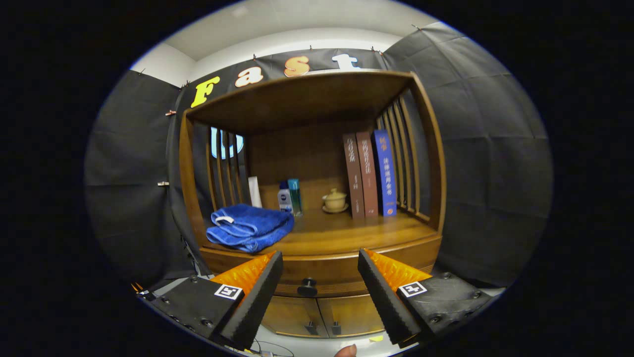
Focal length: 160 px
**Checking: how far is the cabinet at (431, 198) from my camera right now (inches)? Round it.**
11 inches

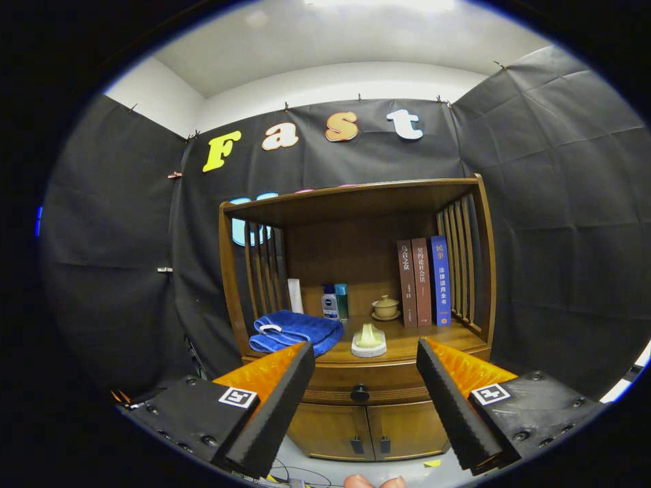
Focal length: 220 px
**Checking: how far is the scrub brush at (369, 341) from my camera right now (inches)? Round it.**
16 inches

